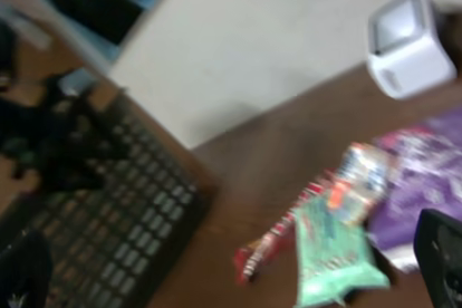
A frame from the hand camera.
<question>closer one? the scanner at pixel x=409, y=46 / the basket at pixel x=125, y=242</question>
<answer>scanner</answer>
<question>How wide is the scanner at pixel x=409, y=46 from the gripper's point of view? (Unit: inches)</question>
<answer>3.5</answer>
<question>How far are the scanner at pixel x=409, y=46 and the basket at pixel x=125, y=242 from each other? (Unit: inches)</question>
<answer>20.4</answer>
